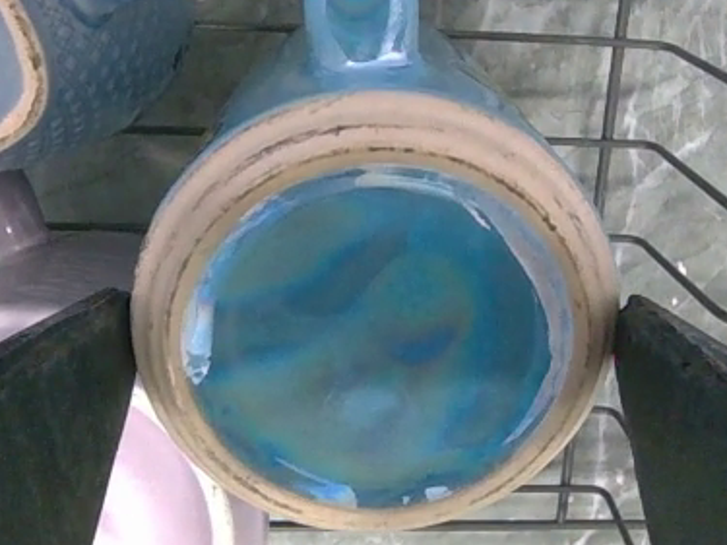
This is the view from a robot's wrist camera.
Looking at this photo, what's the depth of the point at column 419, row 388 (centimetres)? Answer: 14.6 cm
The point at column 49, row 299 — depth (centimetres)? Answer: 18.3 cm
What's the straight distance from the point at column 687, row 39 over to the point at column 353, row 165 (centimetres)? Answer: 17.4 cm
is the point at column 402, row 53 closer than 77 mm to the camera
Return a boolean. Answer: false
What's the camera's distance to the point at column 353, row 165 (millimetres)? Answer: 130 mm
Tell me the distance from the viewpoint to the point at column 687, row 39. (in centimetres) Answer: 25.6 cm
